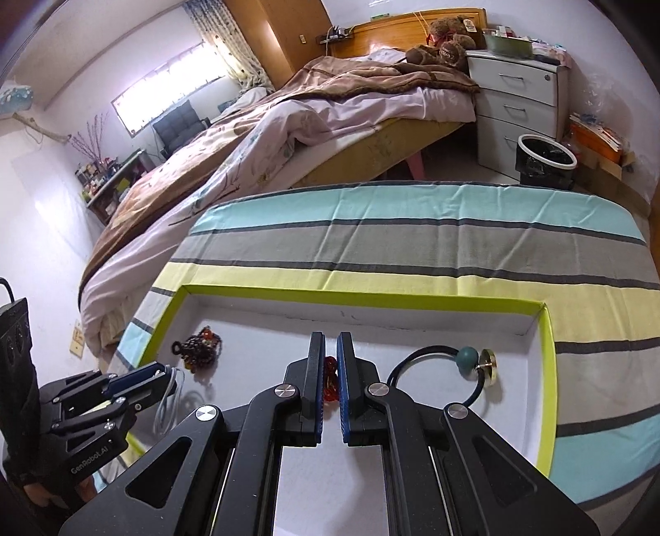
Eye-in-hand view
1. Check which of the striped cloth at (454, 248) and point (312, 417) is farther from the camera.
The striped cloth at (454, 248).
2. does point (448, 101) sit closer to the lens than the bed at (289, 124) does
No.
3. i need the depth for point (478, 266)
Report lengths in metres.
0.157 metres.
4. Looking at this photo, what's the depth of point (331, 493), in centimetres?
10.1 centimetres.
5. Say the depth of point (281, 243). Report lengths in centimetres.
24.5 centimetres.
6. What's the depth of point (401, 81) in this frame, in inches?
28.6 inches.
